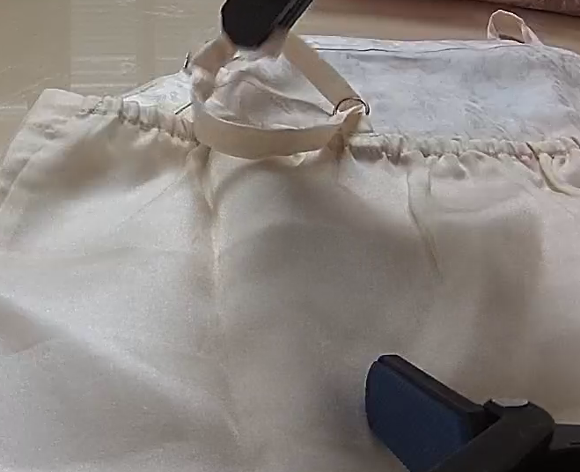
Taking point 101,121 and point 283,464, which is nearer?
point 283,464

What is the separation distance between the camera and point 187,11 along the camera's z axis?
341mm

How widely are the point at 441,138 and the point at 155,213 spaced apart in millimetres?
119

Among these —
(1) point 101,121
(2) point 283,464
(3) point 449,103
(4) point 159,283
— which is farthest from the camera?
(3) point 449,103

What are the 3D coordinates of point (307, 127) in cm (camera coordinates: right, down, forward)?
(0.7, -3.8, 22.7)

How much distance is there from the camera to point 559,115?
0.29 metres

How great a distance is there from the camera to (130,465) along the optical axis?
139 mm

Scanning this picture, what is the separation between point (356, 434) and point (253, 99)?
145 mm

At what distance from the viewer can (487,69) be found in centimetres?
31.4

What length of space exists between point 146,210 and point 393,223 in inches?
3.07

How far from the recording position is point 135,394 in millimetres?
147

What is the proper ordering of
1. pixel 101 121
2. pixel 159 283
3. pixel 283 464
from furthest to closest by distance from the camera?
pixel 101 121 → pixel 159 283 → pixel 283 464

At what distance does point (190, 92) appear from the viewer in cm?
24.4

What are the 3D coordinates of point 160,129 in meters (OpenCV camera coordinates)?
(-0.044, -0.037, 0.221)

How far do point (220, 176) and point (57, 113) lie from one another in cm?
6.2

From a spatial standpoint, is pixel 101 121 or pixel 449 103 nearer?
pixel 101 121

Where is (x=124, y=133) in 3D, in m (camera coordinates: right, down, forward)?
(-0.055, -0.035, 0.215)

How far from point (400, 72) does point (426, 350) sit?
16.6cm

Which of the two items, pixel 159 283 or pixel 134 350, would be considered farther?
pixel 159 283

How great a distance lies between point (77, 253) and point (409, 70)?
19.1 centimetres

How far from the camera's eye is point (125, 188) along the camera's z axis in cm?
20.5

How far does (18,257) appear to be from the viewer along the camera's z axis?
17.4 cm

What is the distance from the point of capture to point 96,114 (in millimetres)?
216
